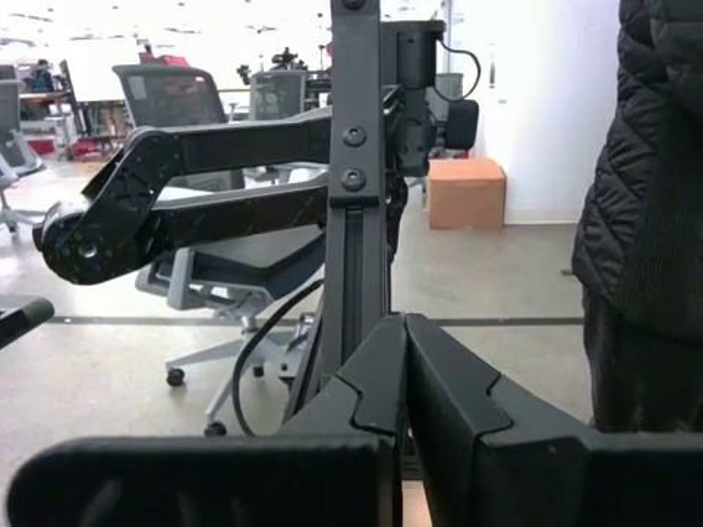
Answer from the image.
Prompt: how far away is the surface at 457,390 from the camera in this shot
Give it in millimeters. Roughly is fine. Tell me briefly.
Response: 69 millimeters, roughly.

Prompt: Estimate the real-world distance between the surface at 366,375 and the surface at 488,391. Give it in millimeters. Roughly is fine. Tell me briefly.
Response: It's about 18 millimeters.

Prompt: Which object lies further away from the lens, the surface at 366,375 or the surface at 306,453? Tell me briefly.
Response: The surface at 366,375 is farther.

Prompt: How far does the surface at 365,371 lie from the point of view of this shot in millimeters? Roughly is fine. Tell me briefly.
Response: Estimated at 76 millimeters.

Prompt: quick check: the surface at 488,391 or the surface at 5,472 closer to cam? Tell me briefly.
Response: Pretty sure it's the surface at 488,391.

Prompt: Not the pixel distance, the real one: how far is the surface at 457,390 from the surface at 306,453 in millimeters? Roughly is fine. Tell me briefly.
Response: Estimated: 39 millimeters.

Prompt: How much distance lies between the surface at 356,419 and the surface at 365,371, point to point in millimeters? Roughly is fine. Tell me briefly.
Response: Roughly 15 millimeters in a straight line.

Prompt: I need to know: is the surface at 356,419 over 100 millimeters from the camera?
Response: No.

